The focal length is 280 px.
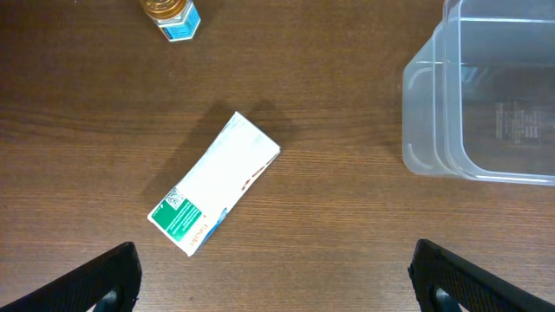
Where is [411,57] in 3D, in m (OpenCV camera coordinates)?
(0.135, -0.100, 0.282)

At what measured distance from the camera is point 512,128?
270mm

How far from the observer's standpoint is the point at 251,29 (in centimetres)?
28.9

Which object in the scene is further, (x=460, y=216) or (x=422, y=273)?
(x=460, y=216)

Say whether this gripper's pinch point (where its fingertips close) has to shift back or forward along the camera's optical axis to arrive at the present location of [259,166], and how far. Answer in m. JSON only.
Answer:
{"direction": "forward", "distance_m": 0.143}

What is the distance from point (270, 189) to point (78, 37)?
25.6cm

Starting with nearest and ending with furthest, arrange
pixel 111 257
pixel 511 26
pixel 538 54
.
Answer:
pixel 111 257
pixel 511 26
pixel 538 54

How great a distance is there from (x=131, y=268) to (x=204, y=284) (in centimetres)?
18.6

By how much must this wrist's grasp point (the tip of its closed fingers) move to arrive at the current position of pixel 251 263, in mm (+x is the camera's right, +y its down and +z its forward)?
(-24, 64, 163)

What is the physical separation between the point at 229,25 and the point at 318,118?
13.4 centimetres

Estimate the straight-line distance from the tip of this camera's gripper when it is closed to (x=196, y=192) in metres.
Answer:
0.15

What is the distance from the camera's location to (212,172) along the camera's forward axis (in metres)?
0.24

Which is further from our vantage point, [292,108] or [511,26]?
[292,108]

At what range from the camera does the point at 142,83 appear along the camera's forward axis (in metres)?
0.28

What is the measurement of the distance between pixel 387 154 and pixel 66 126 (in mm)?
318

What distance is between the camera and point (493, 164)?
0.27 m

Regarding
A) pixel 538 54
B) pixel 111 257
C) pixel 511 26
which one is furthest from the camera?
pixel 538 54

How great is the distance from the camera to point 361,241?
0.851 feet

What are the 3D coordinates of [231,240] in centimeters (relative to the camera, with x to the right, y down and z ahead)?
(-4.3, 7.8, 26.2)

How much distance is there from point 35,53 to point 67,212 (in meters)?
0.17

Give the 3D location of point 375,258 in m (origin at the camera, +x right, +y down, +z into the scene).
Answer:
(0.089, 0.094, 0.257)

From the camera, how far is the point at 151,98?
11.09 inches

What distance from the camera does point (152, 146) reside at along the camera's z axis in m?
0.28

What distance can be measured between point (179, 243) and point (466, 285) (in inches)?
8.17

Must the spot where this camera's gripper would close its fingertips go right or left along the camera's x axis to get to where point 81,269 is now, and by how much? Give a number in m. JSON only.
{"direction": "left", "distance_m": 0.051}

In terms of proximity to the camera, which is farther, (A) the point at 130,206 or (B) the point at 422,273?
(A) the point at 130,206

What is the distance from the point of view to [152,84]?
0.28m
